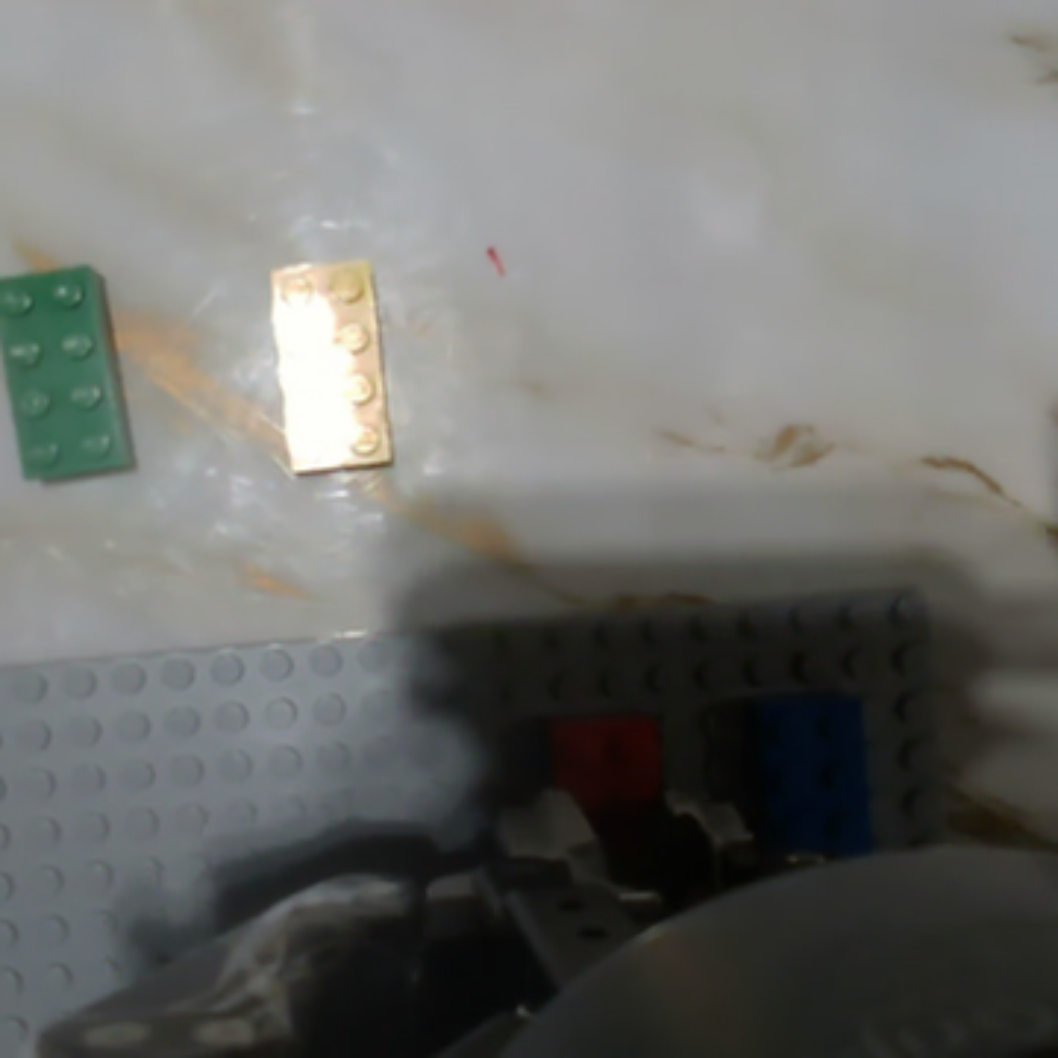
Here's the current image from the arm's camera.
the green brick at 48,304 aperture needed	1.7 centimetres
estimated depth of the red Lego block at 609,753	21.3 centimetres
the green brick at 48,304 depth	20.9 centimetres
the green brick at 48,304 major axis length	3.2 centimetres
